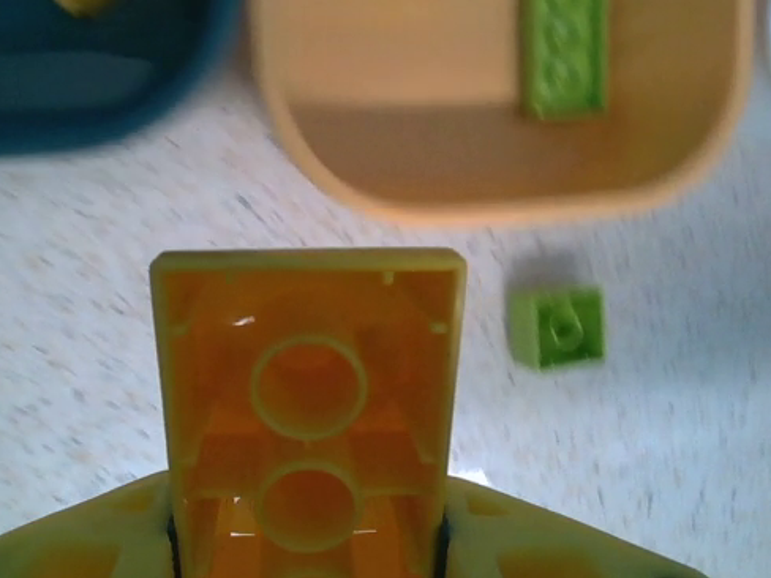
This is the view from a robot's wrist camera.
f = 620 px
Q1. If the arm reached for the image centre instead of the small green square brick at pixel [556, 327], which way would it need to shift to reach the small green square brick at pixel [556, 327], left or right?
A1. right

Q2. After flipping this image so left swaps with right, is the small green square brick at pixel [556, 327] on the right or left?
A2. left

